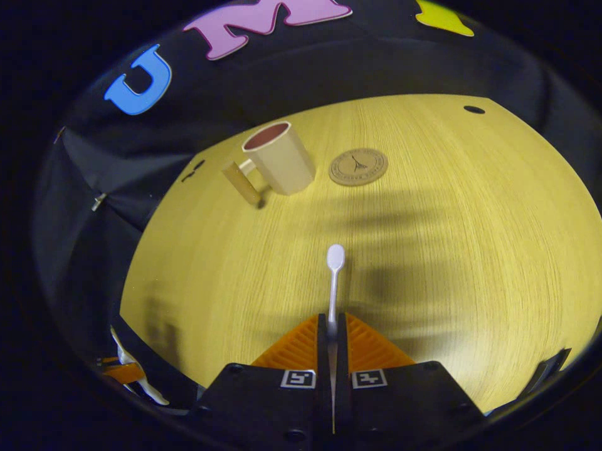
Say the depth of the round brown coaster at pixel (358, 166). A rough figure will do. Answer: About 271 mm
Please tell me the depth of pixel (313, 291) as seen from the camera. A rough figure will do. Answer: About 196 mm
Out of pixel (443, 335) and pixel (323, 215), which one is the farther away? Answer: Pixel (323, 215)
